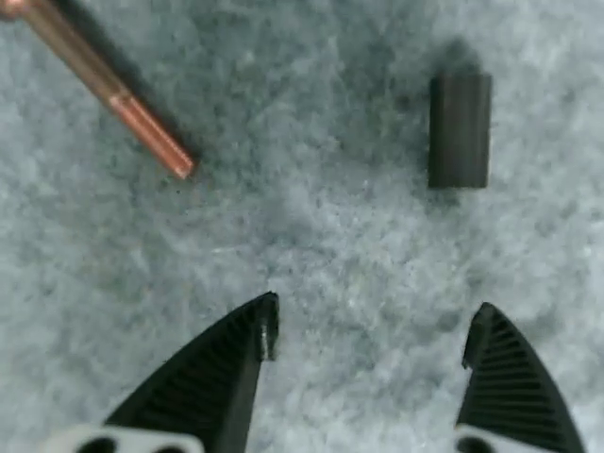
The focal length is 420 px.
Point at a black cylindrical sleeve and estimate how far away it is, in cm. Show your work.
Position in the image: (459, 129)
Edges: (458, 187), (461, 71)
Size in pixels = √((461 − 458)² + (187 − 71)²) = 116 px
True size ≈ 3.3 cm
Depth = focal length × true size ÷ size in pixels = 420 × 3.3 ÷ 116 = 11.9 cm
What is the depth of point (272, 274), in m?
0.142
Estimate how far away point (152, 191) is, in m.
0.136
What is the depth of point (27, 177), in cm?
13.3
